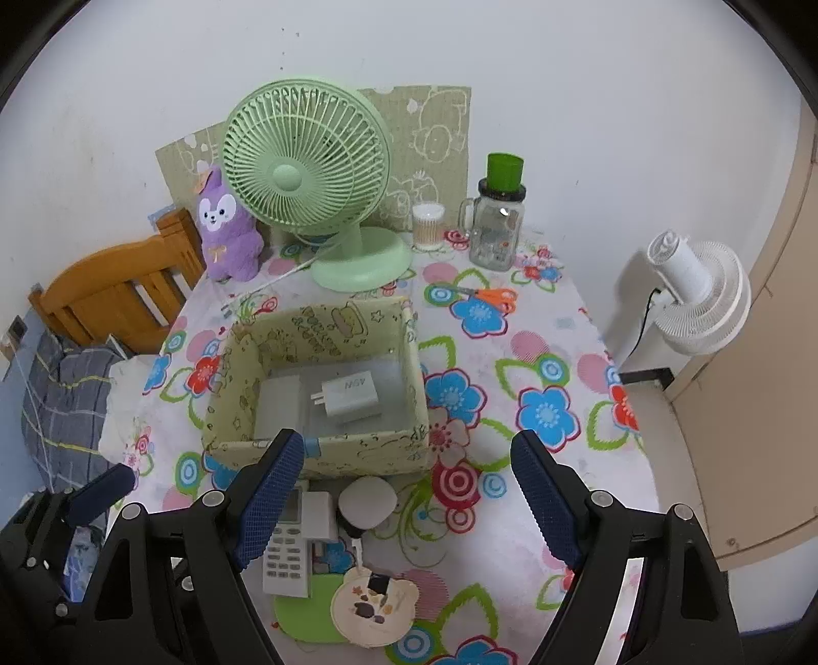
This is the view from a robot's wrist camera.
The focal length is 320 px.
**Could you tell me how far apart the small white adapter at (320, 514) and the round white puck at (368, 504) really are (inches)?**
1.8 inches.

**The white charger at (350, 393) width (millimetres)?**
58 millimetres.

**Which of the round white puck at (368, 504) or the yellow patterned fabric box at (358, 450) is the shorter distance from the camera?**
The yellow patterned fabric box.

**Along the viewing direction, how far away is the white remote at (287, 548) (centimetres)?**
23.2 centimetres.

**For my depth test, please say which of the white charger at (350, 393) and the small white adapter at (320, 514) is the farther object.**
The white charger.

